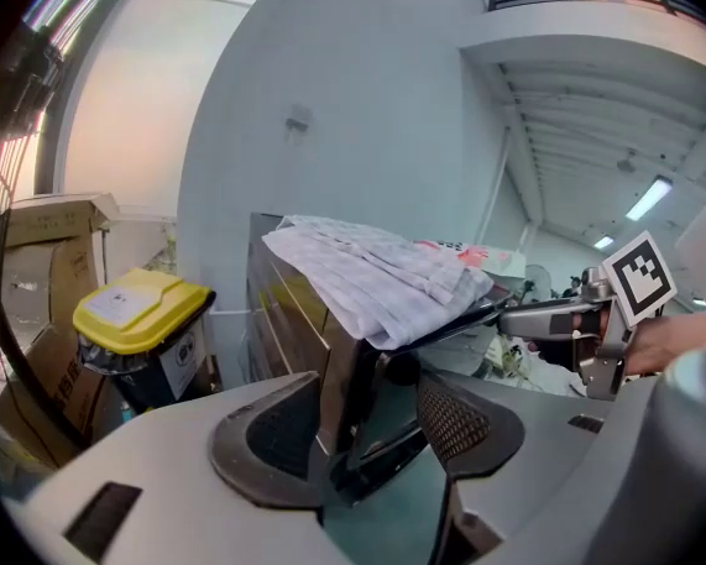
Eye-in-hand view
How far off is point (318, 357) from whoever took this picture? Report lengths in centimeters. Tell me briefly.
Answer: From where the picture was taken, point (318, 357) is about 11.0 cm away.
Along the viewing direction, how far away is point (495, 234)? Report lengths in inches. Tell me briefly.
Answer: In camera coordinates, point (495, 234) has a depth of 94.9 in.
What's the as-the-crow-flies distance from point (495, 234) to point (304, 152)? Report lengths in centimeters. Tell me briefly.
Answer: From point (495, 234) to point (304, 152) it is 297.8 cm.
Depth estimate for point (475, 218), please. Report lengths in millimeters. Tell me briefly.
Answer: The distance between the lens and point (475, 218) is 1621 mm.
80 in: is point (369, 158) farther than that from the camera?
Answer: No.
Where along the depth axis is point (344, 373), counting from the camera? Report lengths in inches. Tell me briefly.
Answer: The range from the camera to point (344, 373) is 3.7 in.
